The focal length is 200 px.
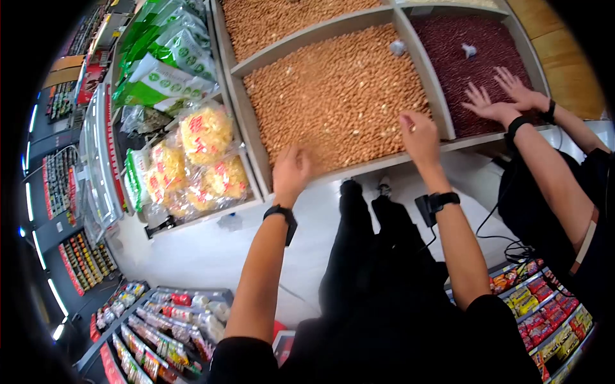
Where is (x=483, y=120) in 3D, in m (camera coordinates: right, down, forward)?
(0.452, -0.227, 0.379)

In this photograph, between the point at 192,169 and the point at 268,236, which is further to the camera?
the point at 192,169

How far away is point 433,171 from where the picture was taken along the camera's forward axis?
1.129 ft

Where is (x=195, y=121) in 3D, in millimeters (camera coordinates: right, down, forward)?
(-294, -184, 362)

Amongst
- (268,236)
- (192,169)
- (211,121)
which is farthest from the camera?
(192,169)

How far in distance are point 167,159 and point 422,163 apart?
2.136 feet

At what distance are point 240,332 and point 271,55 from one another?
2.093ft

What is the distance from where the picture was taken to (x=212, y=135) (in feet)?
1.264

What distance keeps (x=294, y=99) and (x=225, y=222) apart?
72.4 centimetres

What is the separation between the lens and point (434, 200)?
0.334 meters

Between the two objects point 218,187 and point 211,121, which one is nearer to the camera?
point 211,121

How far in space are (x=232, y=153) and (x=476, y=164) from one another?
817 millimetres

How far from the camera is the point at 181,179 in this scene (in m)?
0.454

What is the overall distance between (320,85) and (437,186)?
38.5cm

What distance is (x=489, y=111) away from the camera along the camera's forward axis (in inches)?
13.00

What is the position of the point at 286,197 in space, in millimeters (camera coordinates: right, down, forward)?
(-79, -9, 432)

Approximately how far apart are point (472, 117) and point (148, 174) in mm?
1043

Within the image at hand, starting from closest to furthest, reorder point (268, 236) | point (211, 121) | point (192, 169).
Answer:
point (268, 236) < point (211, 121) < point (192, 169)

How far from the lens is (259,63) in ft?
1.476

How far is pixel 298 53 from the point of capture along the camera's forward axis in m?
0.434

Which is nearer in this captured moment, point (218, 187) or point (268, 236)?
point (268, 236)

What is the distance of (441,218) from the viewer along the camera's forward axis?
1.043 feet

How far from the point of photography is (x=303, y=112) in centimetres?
49.8
